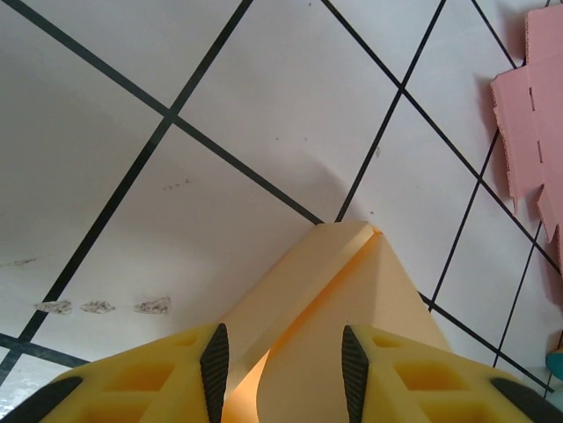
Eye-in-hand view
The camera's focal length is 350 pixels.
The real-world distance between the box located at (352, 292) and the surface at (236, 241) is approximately 5.7 centimeters.
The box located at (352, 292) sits 13.5 centimeters from the camera.
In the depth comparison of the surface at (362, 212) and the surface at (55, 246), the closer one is the surface at (55, 246).
